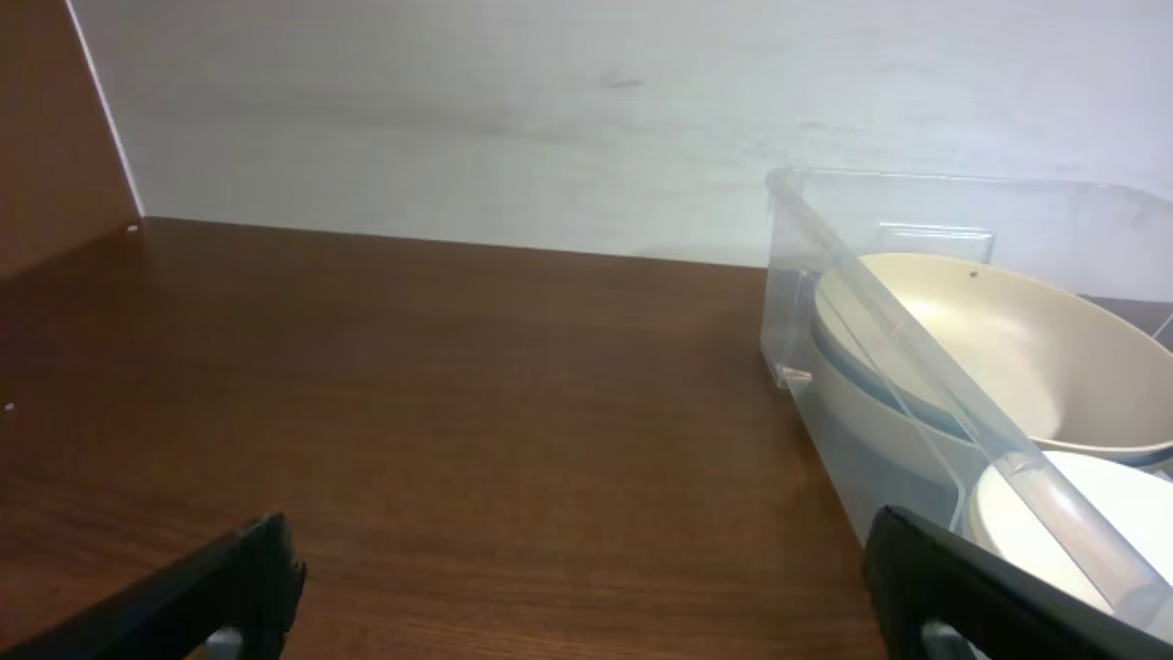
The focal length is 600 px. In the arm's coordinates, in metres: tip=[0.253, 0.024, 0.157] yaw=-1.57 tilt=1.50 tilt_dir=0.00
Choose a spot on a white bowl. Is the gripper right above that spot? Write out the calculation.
White bowl: pixel (1065, 365)
Where the gripper would land: below the image
Gap right in the image ≈ 0.325 m
Gap up in the image ≈ 0.266 m
Image right, in the arm's axes = (cos(yaw), sin(yaw)) = (cos(-1.57), sin(-1.57)) = (0.001, -1.000)
Image up, in the arm's axes = (-sin(yaw), cos(yaw)) = (1.000, 0.001)
Move = gap right * image right + gap up * image up = 0.325 * (0.001, -1.000) + 0.266 * (1.000, 0.001) = (0.266, -0.325) m
Target = tip + move = (0.253, 0.024) + (0.266, -0.325) = (0.519, -0.301) m
Length of the move = sqrt(0.266^2 + (-0.325)^2) = 0.420 m
Lined up (within 0.02 m)? 0.420 >= 0.02, so no
